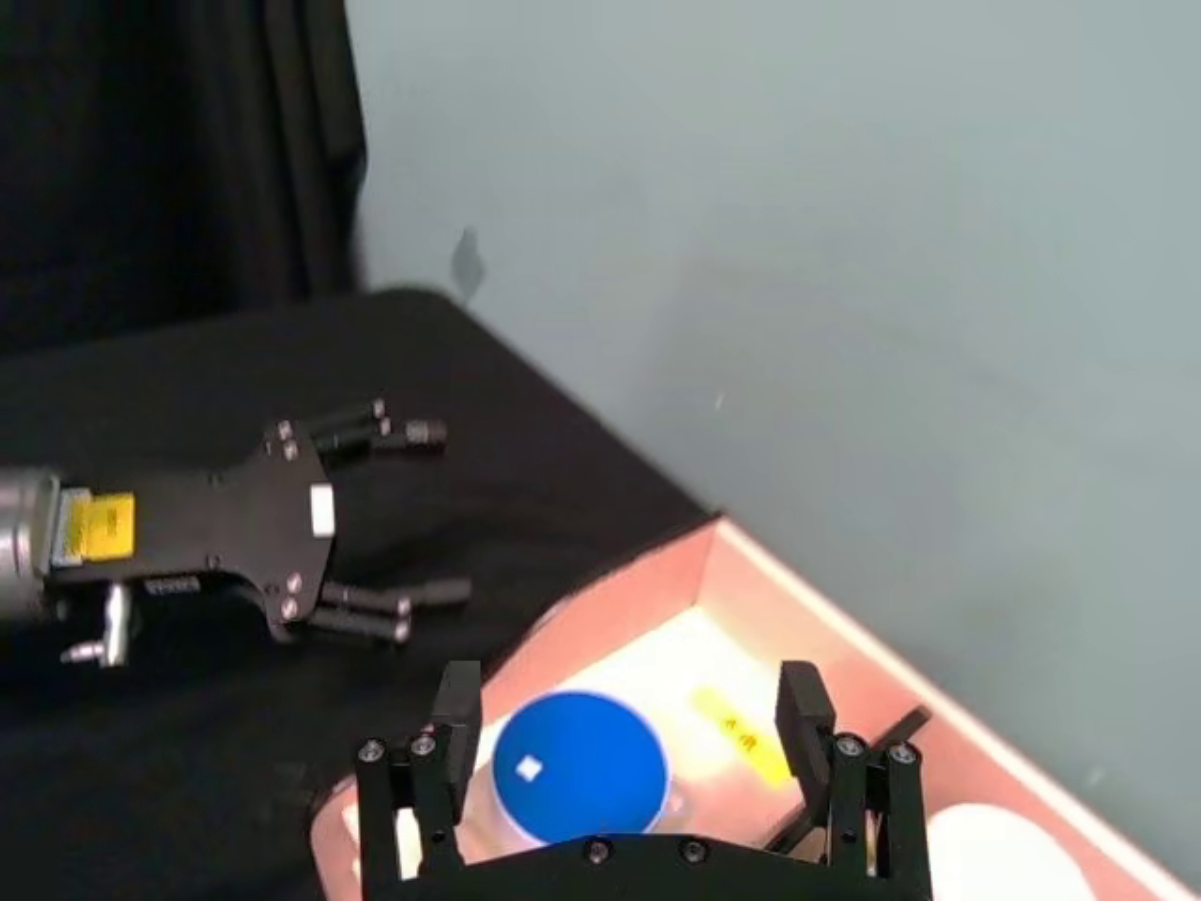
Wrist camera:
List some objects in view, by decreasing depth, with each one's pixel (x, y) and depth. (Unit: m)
1. pink box: [717, 579], 0.323 m
2. yellow object: [764, 753], 0.289 m
3. yellow object: [102, 528], 0.269 m
4. white round lid: [976, 851], 0.156 m

